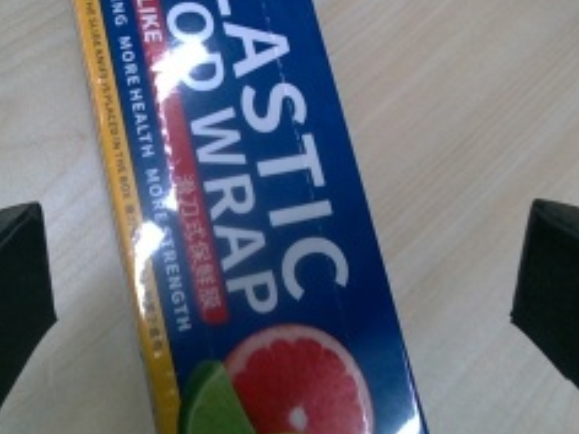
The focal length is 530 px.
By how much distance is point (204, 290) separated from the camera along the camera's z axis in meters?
0.101

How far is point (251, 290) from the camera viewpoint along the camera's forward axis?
0.341 ft

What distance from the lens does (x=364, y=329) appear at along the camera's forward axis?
4.34 inches

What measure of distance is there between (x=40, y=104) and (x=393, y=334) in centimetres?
11.4

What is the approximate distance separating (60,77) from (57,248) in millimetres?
51

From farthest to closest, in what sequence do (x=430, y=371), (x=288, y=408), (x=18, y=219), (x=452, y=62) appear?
(x=452, y=62)
(x=430, y=371)
(x=288, y=408)
(x=18, y=219)

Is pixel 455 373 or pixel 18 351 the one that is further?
pixel 455 373

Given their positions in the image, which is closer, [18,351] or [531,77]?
[18,351]

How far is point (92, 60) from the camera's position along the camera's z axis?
0.334ft

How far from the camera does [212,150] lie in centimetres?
10.5

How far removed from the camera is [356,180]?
0.116 m

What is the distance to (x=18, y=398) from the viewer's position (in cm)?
13.4

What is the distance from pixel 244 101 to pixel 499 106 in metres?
0.120

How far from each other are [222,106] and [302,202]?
2.6 cm

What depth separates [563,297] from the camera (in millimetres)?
90

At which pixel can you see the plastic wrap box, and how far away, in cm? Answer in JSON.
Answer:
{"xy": [251, 217], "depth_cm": 10.6}

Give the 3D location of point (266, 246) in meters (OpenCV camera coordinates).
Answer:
(-0.005, 0.006, 0.106)

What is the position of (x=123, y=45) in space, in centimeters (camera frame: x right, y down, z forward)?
(-3.4, -3.5, 10.3)
